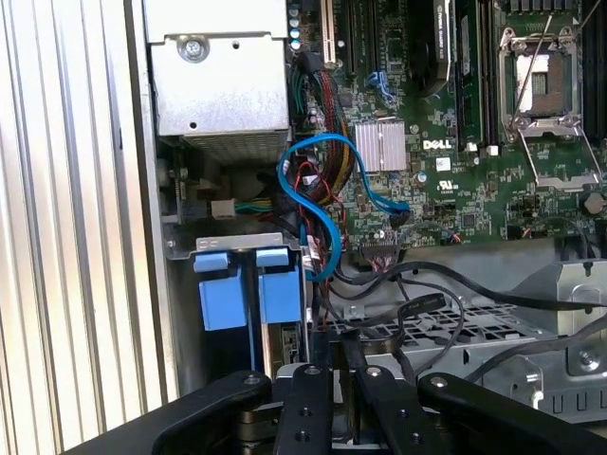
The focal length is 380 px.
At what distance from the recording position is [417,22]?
29.5cm

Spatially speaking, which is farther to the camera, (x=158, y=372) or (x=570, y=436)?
(x=158, y=372)

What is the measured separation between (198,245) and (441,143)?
247 millimetres

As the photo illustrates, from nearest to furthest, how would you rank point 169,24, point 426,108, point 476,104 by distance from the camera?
point 169,24, point 476,104, point 426,108

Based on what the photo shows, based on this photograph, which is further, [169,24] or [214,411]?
[169,24]

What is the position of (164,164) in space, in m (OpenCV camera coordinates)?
(-0.069, -0.034, 0.187)

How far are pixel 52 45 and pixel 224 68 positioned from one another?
0.241m

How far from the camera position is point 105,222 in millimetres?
331

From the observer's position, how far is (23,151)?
319 mm

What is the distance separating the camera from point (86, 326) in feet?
1.091

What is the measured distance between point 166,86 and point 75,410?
1.025ft

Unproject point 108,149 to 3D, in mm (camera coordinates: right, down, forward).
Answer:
(-171, -73, 328)

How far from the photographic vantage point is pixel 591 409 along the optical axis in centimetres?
27.9

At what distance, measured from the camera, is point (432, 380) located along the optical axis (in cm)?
10.1

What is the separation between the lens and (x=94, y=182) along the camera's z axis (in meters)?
0.328

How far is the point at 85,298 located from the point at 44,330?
4.5 centimetres

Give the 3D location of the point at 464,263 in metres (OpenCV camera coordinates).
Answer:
(0.156, 0.030, 0.363)

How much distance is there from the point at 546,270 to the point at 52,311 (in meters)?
0.413

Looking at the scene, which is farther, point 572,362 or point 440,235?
point 440,235

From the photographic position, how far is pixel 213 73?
17.7 cm

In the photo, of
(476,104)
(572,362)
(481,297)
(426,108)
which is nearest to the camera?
(572,362)

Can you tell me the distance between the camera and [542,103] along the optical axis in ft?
1.128

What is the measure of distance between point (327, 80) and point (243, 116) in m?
0.102
